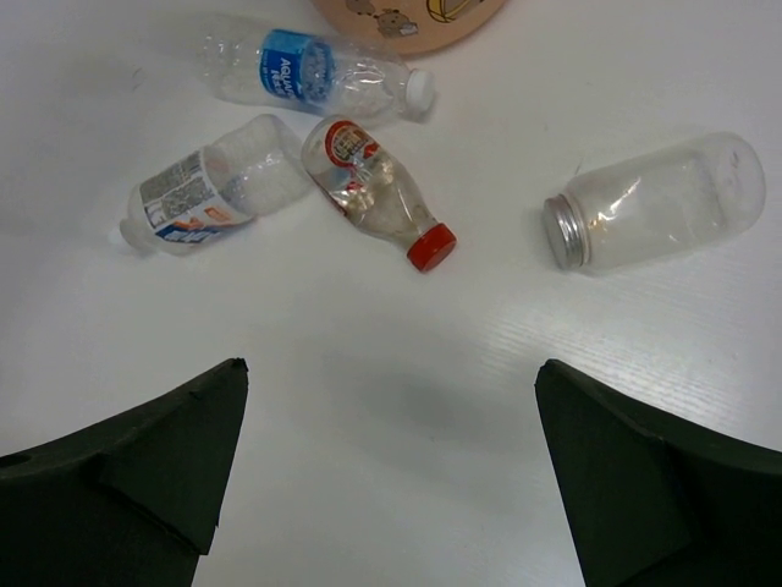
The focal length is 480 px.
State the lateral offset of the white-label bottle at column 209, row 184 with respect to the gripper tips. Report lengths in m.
Just about 0.154 metres left.
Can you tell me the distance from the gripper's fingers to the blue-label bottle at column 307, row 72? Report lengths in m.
0.345 metres away.
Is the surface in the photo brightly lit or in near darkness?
Brightly lit
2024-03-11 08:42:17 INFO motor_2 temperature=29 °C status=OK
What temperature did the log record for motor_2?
The log recorded 29 °C for motor_2.
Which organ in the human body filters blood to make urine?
The kidney
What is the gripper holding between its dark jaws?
The gripper isn't holding anything.
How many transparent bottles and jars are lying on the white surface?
There are four of them.
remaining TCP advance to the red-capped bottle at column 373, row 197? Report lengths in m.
0.238 metres or so.
